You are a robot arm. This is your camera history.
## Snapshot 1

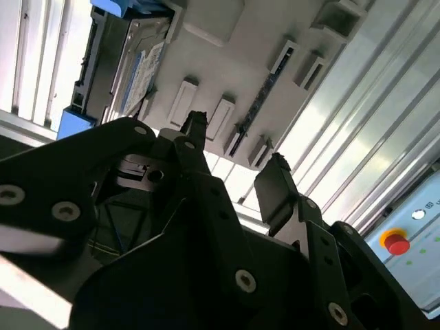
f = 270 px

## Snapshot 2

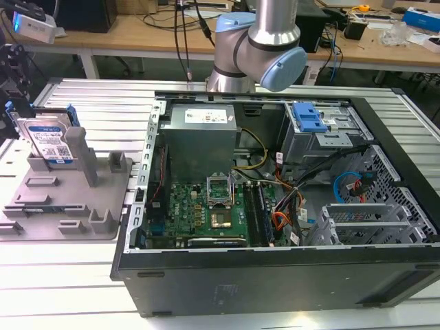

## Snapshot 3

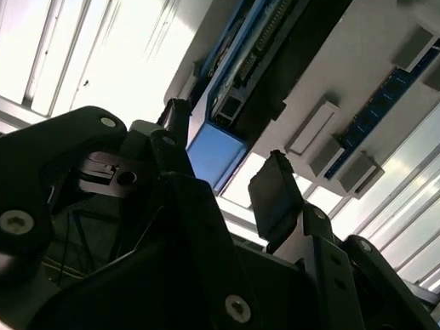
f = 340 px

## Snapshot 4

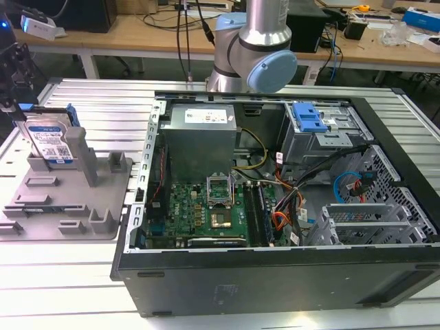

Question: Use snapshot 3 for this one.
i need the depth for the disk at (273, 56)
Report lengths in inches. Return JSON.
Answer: {"answer_in": 5.1}

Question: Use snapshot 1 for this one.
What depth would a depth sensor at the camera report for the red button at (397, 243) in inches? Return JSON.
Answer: {"answer_in": 14.6}

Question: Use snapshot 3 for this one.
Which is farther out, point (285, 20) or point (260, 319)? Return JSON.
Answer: {"answer": "point (285, 20)"}

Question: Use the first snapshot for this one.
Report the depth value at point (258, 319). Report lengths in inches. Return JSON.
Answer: {"answer_in": 2.5}

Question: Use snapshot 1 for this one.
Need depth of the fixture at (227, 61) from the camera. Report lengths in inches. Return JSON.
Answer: {"answer_in": 11.7}

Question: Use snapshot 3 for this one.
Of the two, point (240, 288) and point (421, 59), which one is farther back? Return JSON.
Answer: {"answer": "point (421, 59)"}

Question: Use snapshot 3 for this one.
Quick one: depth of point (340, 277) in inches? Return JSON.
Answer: {"answer_in": 3.5}

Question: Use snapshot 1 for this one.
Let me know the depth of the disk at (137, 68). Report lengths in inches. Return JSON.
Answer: {"answer_in": 8.0}

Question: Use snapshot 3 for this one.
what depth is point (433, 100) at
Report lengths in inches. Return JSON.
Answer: {"answer_in": 11.8}

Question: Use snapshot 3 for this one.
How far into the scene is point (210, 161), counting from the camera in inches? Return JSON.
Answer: {"answer_in": 5.7}

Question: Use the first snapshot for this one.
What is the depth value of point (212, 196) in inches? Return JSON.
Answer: {"answer_in": 3.3}

